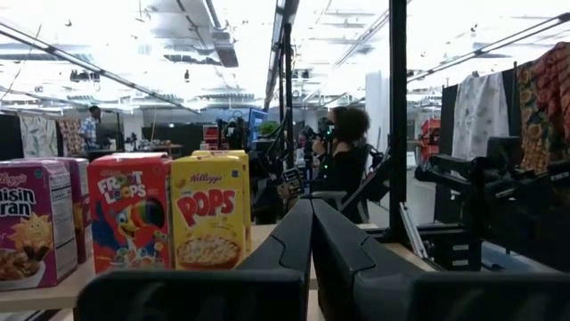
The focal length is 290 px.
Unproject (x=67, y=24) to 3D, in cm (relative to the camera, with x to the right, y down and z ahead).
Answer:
(-298.0, -187.5, 387.2)

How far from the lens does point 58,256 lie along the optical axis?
274 mm

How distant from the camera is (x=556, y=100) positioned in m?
2.278

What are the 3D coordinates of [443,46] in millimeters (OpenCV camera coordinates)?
(2447, -1807, 4456)

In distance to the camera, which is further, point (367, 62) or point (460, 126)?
point (367, 62)

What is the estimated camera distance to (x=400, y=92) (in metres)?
0.744

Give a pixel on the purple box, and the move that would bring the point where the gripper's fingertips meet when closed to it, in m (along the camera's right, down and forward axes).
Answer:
[26, 222], offset (-0.252, 0.036, 0.155)

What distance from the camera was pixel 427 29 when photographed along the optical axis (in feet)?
13.335

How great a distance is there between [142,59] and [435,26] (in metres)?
4.474

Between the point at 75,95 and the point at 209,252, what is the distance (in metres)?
5.747

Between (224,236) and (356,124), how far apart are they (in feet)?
5.958

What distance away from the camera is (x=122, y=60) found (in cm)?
465.8

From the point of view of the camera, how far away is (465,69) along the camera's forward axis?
443.2 cm

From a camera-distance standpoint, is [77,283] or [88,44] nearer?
[77,283]

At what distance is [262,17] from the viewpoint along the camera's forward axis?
377.5 centimetres

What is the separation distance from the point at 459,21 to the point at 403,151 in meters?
4.251

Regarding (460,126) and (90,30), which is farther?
(90,30)

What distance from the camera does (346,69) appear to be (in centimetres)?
480.7
